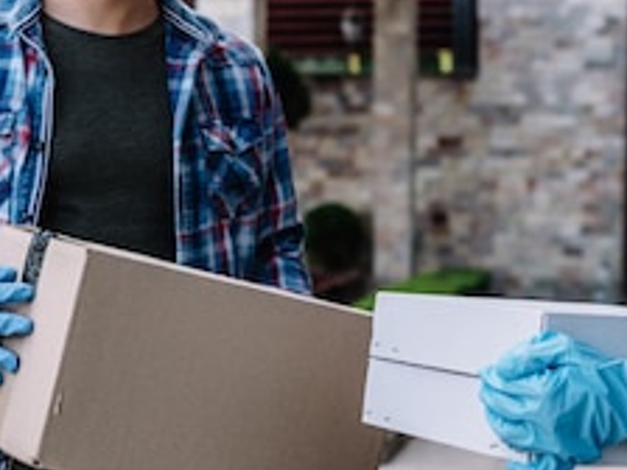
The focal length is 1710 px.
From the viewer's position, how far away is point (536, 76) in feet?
48.7

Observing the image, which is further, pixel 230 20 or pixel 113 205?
pixel 230 20

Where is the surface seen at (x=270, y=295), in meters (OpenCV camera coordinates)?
(-0.05, 0.07, 1.99)

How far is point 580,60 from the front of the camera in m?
14.7

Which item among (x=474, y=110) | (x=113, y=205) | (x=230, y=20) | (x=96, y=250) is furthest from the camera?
(x=474, y=110)

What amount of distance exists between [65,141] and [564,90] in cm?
1289

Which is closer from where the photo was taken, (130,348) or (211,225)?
(130,348)

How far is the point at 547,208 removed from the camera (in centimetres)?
1489

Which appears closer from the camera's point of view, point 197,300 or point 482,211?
point 197,300

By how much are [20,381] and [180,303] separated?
20 cm

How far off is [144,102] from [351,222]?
478 inches

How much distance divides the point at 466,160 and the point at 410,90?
1276 millimetres

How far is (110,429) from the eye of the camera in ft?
6.24

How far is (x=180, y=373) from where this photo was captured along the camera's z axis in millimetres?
1938

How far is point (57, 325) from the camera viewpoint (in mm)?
1857

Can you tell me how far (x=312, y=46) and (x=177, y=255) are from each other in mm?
13545

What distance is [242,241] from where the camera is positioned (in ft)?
7.56

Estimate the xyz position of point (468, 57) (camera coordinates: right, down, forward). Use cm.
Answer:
(137, -157, 1502)

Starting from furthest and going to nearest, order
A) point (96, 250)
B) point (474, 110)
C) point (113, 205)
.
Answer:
point (474, 110) > point (113, 205) > point (96, 250)

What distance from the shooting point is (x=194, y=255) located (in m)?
2.22

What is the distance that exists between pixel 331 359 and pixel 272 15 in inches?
543

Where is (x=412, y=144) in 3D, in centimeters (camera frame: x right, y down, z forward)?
(82, -75, 1408)

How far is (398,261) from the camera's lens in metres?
13.9
